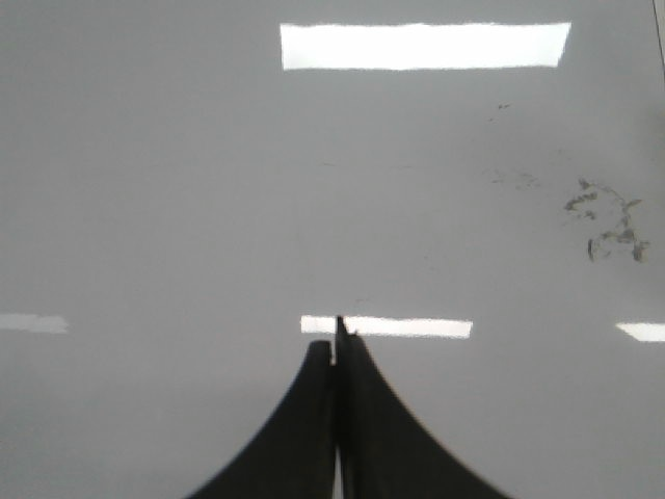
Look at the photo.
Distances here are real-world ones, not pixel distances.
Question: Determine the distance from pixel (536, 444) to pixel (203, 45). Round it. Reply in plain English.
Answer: Close to 0.36 meters.

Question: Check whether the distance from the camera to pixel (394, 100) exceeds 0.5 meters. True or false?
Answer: False.

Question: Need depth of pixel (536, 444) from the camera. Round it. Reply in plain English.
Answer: The camera is 0.32 meters from pixel (536, 444).

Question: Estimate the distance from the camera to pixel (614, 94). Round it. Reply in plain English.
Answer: It's roughly 0.37 meters from the lens.

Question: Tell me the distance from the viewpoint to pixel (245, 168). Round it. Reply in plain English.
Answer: Estimated at 0.37 meters.

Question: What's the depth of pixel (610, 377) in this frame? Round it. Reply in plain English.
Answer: 0.33 meters.

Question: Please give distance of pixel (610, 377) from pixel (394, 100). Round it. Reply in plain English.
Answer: Best guess: 0.24 meters.

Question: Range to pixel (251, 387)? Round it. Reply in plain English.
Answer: 0.34 meters.

